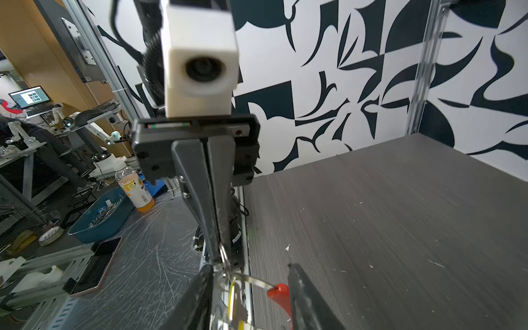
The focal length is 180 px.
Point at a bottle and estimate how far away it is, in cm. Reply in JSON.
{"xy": [127, 178], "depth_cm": 65.9}
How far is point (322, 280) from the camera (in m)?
0.39
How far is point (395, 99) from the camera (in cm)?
71.5
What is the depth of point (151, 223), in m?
0.66
